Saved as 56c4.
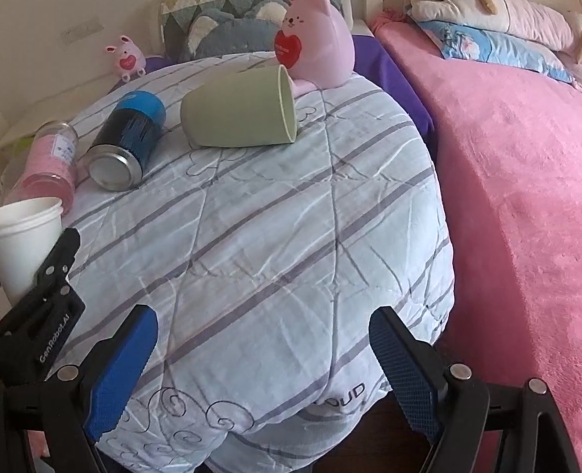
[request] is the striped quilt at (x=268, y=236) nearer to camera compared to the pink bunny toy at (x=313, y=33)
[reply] yep
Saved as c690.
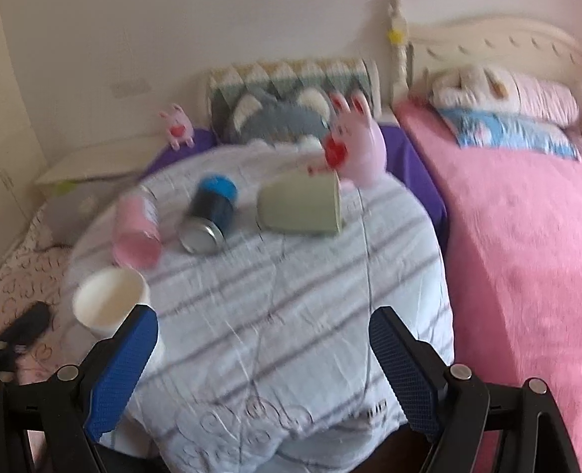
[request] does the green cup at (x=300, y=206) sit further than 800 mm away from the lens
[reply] nope
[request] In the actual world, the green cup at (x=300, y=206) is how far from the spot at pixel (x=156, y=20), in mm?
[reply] 1335 mm
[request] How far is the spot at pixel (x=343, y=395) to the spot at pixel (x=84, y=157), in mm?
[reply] 1795 mm
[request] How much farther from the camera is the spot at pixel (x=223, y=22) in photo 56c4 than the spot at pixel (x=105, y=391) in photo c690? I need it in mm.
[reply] 725 mm
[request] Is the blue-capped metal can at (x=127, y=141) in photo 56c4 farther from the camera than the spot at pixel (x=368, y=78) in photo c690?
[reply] nope
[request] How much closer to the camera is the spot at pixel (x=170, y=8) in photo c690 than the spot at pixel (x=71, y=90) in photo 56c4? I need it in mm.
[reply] 159 mm
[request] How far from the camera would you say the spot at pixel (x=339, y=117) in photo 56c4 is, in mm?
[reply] 311 mm
